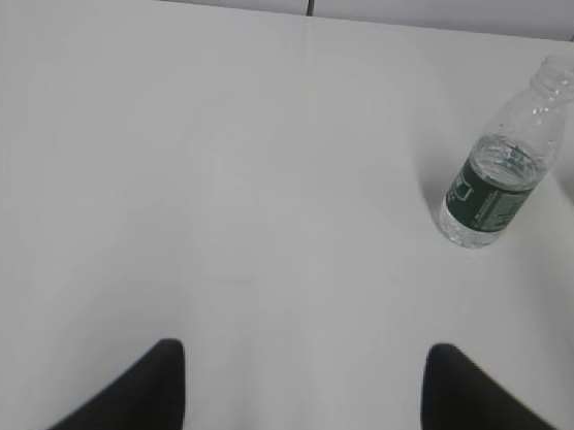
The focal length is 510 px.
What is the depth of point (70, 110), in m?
0.488
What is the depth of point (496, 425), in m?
0.084
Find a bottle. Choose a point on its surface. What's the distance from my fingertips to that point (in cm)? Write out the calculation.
Where the fingertips would meet: at (310, 364), depth: about 12.0 cm
Bottle: at (493, 175), depth: about 37.3 cm
Ahead = object depth - fingertip depth = 37.3 - 12.0 = 25.3 cm
Right of the fingertips: about 13.9 cm
Down from the fingertips: about -7.2 cm
Straight-line distance = sqrt(ahead^2 + right^2 + down^2) = sqrt(25.3^2 + 13.9^2 + (-7.2)^2) = 29.8 cm
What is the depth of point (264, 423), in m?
0.322
